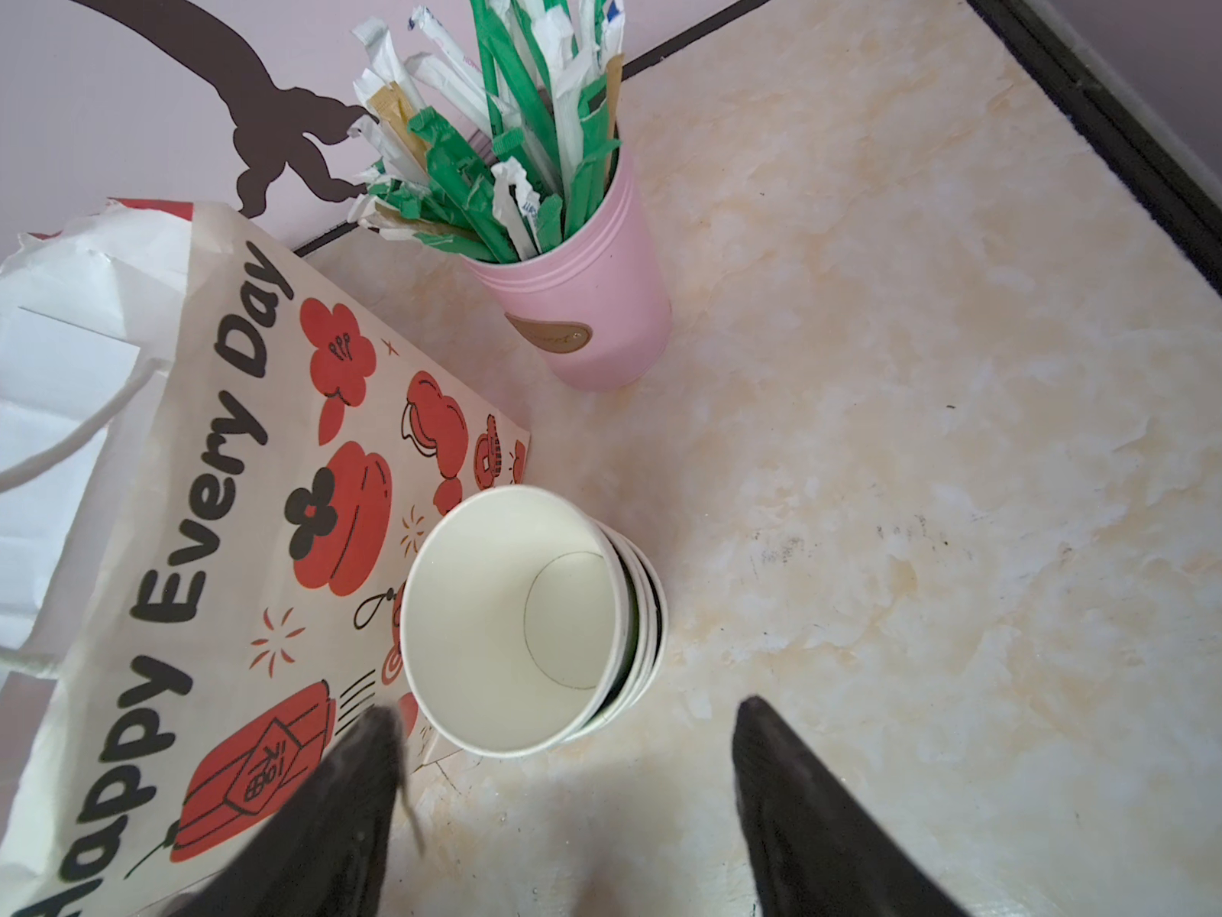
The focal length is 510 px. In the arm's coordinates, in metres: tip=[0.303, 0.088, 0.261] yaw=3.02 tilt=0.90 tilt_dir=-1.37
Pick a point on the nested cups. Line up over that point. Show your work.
Nested cups: pixel (510, 619)
Where the gripper would land: (706, 671)
Gap right in the image ≈ -0.083 m
Gap up in the image ≈ 0.025 m
Image right, in the arm's axes = (cos(yaw), sin(yaw)) = (cos(3.02), sin(3.02)) = (-0.993, 0.121)
Image up, in the arm's axes = (-sin(yaw), cos(yaw)) = (-0.121, -0.993)
Move = gap right × image right + gap up × image up = -0.083 × (-0.993, 0.121) + 0.025 × (-0.121, -0.993) = (0.079, -0.035) m
Goal = tip + move = (0.303, 0.088) + (0.079, -0.035) = (0.382, 0.053) m
Distance to move = √(0.079² + (-0.035)²) = 0.086 m
Lined up before the move (within 0.02 m)? 0.086 ≥ 0.02, so no
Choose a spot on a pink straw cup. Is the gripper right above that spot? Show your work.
Pink straw cup: pixel (581, 319)
Where the gripper would land: (706, 671)
Gap right in the image ≈ -0.042 m
Gap up in the image ≈ 0.178 m
Image right, in the arm's axes = (cos(yaw), sin(yaw)) = (cos(3.02), sin(3.02)) = (-0.993, 0.121)
Image up, in the arm's axes = (-sin(yaw), cos(yaw)) = (-0.121, -0.993)
Move = gap right × image right + gap up × image up = -0.042 × (-0.993, 0.121) + 0.178 × (-0.121, -0.993) = (0.020, -0.182) m
Goal = tip + move = (0.303, 0.088) + (0.020, -0.182) = (0.323, -0.094) m
Distance to move = √(0.020² + (-0.182)²) = 0.183 m
Lined up (within 0.02 m)? 0.183 ≥ 0.02, so no
